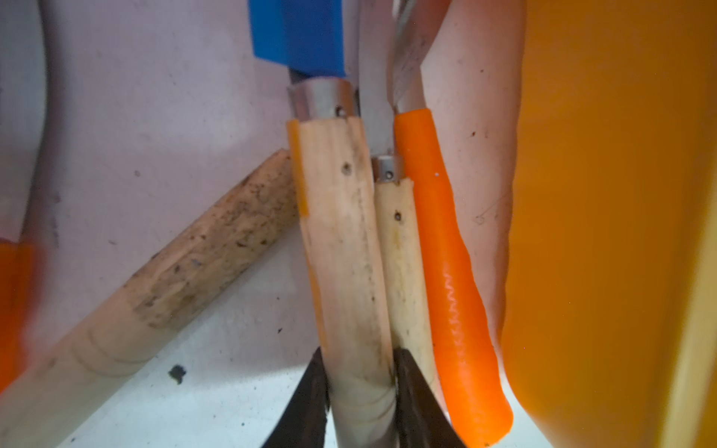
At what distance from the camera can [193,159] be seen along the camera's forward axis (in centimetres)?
8.8

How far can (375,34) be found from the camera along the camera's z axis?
0.286ft

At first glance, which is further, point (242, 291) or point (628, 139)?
point (242, 291)

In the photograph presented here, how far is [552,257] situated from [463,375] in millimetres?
57

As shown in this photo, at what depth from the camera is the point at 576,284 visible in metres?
0.08

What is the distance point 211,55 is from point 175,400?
0.12m

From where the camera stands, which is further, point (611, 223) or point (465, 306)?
point (465, 306)

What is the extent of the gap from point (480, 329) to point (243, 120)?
0.12 metres

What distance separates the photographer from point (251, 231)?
0.08 m

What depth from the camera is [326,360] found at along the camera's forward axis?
0.07 metres

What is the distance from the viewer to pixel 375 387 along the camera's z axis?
7.2cm

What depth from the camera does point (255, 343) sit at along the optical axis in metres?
0.10

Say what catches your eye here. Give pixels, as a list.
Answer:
- blue-bladed sickle (341, 240)

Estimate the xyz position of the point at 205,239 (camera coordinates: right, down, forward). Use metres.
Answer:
(-0.047, 0.005, 0.077)

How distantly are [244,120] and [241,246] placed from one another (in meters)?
0.04

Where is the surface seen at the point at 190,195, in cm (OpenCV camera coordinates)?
(-6.1, -0.8, 9.0)

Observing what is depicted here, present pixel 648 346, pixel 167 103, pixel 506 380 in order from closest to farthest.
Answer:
pixel 648 346, pixel 167 103, pixel 506 380

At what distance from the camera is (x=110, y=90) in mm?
80
